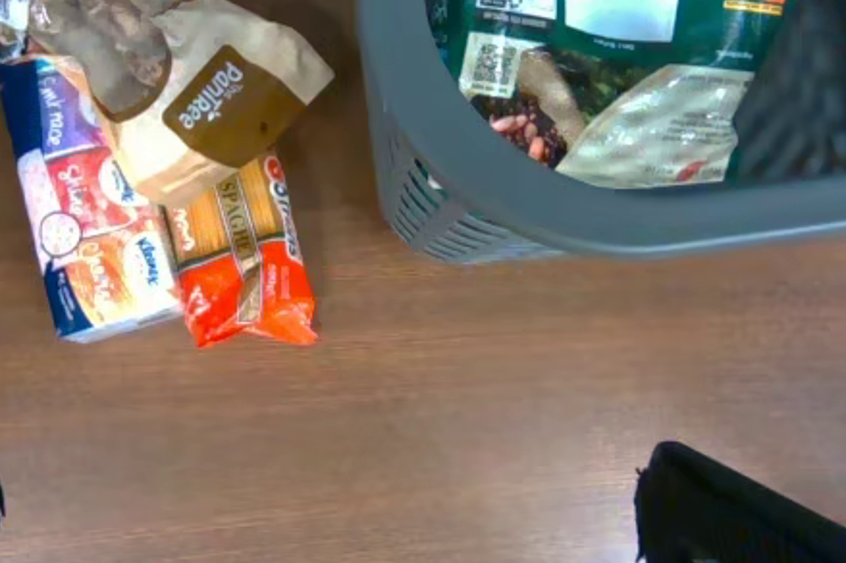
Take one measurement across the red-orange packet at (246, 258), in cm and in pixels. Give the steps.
Physical size ≈ 7.5 cm
Edge pixels: (178, 275), (296, 246)
Apparent size = √((296 − 178)² + (275 − 246)²) = 122 px
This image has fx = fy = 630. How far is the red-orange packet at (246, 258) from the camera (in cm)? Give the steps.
Distance from the camera = focal length × physical size / apparent size = 630 × 7.5 / 122 = 38.7 cm
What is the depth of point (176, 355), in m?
0.416
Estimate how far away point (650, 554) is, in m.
0.095
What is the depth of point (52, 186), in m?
0.373
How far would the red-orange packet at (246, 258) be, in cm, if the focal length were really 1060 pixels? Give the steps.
Distance from the camera = focal length × physical size / apparent size = 1060 × 7.5 / 122 = 65.2 cm
